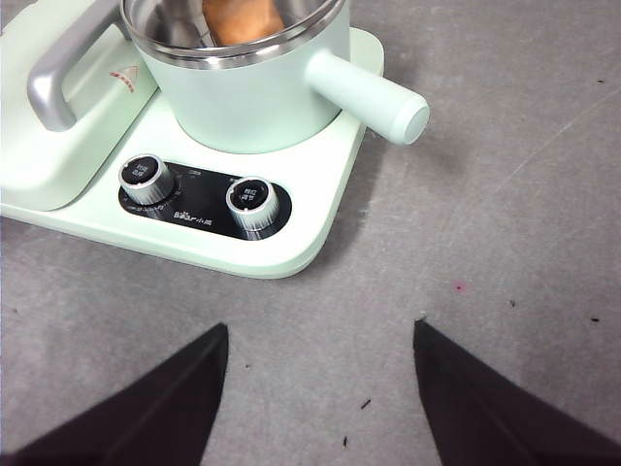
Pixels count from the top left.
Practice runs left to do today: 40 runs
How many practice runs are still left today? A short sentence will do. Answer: There are 40 practice runs left today.
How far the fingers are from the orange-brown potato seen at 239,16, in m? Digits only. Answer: 0.252
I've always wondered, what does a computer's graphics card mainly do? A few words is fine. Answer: Renders images for display
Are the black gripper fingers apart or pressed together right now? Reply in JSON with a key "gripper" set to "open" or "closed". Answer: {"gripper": "open"}
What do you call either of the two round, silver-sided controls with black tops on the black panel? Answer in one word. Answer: Knob
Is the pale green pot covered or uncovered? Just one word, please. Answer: Uncovered
